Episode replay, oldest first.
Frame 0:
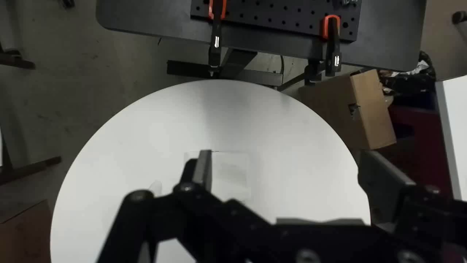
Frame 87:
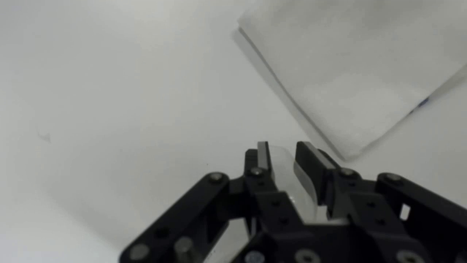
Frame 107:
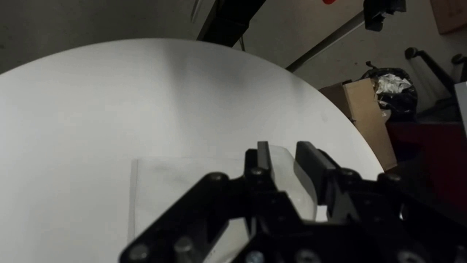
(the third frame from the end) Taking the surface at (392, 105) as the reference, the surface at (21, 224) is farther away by 0.216 m.
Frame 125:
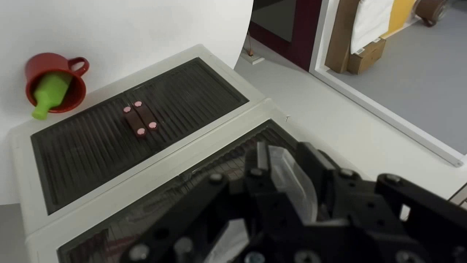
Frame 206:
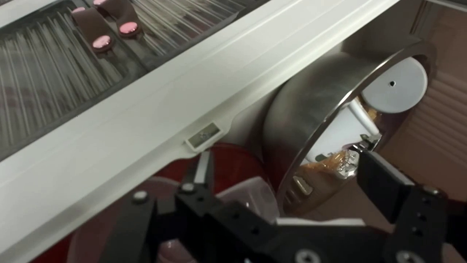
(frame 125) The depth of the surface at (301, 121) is 1.019 m.
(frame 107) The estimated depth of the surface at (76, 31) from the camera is 1.230 m.
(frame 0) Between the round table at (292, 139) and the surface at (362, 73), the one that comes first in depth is the round table at (292, 139).
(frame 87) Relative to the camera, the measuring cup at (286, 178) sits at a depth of 0.221 m.
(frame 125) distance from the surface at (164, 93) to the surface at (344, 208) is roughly 0.524 m
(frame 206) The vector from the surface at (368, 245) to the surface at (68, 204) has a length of 0.150 m.
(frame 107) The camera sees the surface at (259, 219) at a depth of 0.094 m.
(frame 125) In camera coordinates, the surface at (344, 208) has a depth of 0.107 m.
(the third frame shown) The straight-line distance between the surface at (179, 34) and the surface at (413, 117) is 1.106 m.
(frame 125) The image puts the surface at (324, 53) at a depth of 1.068 m.
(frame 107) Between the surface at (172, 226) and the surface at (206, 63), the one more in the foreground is the surface at (172, 226).
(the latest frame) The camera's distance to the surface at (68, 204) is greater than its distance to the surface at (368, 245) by 0.062 m.
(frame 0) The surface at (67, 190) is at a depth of 0.713 m.
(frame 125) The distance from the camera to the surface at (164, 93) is 0.580 m.
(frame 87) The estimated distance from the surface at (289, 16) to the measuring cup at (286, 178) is 0.133 m.
